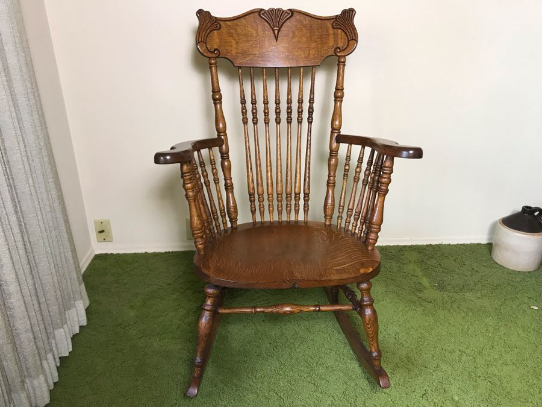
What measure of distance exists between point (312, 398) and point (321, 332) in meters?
0.29

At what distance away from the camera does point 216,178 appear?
126 centimetres

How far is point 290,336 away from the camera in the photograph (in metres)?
1.38

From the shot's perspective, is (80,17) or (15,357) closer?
(15,357)

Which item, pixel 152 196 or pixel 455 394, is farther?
pixel 152 196

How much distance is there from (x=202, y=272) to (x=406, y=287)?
40.3 inches

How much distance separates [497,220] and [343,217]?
82 centimetres

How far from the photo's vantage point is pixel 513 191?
1.94 m

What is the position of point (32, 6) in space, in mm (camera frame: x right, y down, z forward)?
(-937, -775, 1436)

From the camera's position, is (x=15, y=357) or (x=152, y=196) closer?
(x=15, y=357)

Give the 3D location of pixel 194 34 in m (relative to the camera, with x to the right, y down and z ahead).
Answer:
(-0.34, -0.74, 1.61)

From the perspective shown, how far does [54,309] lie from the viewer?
1.22 m

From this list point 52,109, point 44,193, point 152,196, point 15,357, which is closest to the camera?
point 15,357

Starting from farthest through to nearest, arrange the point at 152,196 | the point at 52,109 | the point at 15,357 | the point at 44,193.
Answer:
the point at 152,196 > the point at 52,109 > the point at 44,193 > the point at 15,357

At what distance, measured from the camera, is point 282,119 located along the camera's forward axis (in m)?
1.70

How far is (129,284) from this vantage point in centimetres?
167

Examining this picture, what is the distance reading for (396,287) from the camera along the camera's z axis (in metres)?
1.64

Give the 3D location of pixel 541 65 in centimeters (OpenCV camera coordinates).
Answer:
(127, -65, 172)

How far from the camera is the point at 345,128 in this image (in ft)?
5.82

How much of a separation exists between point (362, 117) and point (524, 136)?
33.3 inches

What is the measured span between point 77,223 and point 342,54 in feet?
4.65

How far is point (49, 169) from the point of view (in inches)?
48.4

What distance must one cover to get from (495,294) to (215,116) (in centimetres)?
141
